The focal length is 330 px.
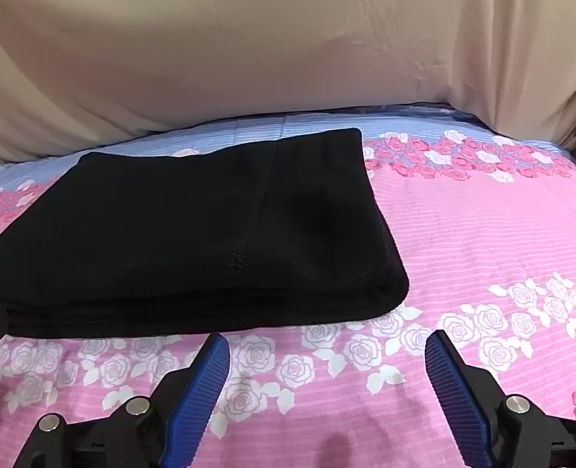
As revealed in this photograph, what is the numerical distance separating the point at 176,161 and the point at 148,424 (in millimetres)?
251

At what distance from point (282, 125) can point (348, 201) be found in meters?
0.32

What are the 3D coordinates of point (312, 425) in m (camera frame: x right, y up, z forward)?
(0.009, -0.090, 0.139)

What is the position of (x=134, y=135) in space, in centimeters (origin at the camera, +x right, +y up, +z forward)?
(-25.3, 16.1, 48.9)

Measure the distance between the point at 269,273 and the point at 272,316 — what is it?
0.04m

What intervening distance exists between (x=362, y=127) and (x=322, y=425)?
1.344ft

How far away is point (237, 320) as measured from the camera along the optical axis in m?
0.18

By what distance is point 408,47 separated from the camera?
385 millimetres

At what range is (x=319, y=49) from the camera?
37.8cm

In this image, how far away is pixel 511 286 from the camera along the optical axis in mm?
197

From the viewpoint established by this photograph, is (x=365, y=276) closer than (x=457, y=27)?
Yes

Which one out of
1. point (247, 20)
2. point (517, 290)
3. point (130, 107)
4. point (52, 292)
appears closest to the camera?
point (52, 292)

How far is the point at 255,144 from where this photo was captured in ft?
0.93

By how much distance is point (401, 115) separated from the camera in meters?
0.49

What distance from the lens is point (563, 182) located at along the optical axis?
33.4 centimetres

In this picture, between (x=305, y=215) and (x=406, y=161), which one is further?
(x=406, y=161)

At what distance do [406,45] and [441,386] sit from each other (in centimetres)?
43.6

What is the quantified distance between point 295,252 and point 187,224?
7.7cm

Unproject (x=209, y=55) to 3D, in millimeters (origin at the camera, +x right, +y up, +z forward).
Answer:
(-104, 224, 372)

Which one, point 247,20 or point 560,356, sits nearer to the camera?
point 560,356

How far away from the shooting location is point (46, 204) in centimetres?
24.0

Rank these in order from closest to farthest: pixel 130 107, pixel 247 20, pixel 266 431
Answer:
pixel 266 431 < pixel 247 20 < pixel 130 107

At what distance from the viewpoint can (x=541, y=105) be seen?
0.40m
